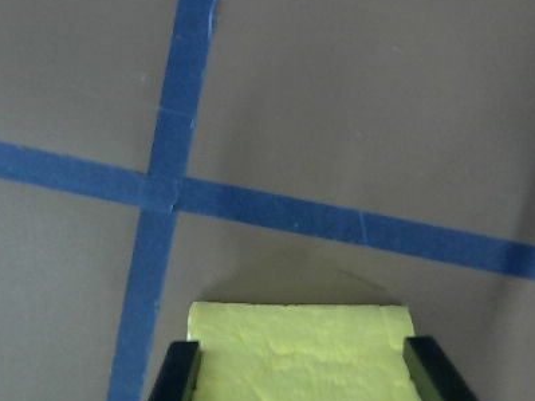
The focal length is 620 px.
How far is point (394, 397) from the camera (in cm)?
13.9
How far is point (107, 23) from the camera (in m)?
0.159
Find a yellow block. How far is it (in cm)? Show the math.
Position in the image: (302, 382)
Edges: (199, 382), (410, 382)
Apparent size = 410 - 199 = 211 px
Physical size ~ 4.5 cm
Distance from the camera = focal length * physical size / apparent size = 620 * 4.5 / 211 = 13.2 cm
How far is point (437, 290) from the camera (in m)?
0.174
